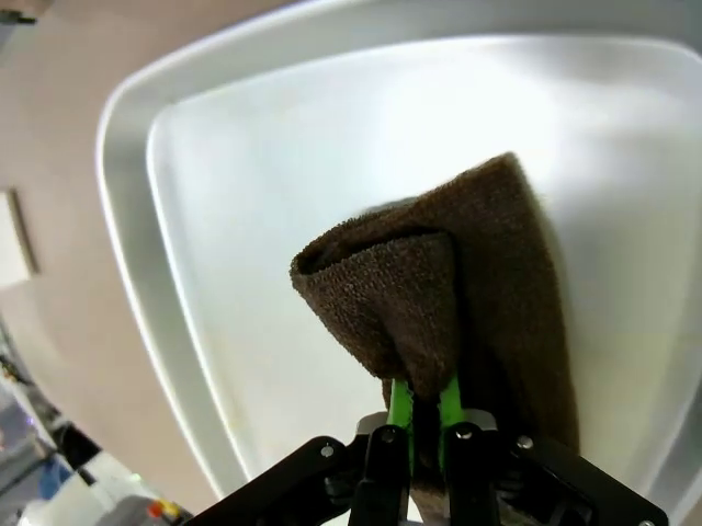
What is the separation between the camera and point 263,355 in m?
0.210

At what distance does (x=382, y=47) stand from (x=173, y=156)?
4.71 inches

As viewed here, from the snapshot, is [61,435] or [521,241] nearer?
[521,241]

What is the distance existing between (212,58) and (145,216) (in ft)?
0.346

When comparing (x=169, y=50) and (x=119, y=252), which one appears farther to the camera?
(x=119, y=252)

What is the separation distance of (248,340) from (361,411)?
71mm

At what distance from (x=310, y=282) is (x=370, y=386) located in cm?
7.8

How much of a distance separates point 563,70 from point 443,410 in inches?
4.24

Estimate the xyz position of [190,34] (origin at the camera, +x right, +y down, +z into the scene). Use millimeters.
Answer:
(-71, -111, 152)

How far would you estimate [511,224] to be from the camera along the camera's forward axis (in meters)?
0.117

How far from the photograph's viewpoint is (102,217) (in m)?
0.241

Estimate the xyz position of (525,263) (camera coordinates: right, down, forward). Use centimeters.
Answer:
(5.7, -0.4, 11.8)

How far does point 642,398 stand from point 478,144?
115mm

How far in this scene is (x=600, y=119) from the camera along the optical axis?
9.7 centimetres

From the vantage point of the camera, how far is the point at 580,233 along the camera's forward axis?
0.113 metres

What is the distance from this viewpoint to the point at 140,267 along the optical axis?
20.7 cm

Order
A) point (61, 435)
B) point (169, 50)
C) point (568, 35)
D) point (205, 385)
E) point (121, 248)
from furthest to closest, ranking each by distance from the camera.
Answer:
point (61, 435), point (205, 385), point (121, 248), point (169, 50), point (568, 35)

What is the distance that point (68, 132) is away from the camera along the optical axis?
0.231 meters

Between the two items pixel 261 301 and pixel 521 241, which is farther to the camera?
pixel 261 301

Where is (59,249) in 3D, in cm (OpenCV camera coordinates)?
(-26.4, -2.4, 30.4)

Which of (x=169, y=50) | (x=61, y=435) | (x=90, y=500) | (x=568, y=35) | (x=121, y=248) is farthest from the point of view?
(x=61, y=435)

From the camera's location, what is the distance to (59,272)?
0.324 metres

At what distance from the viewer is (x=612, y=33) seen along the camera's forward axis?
8.3 centimetres
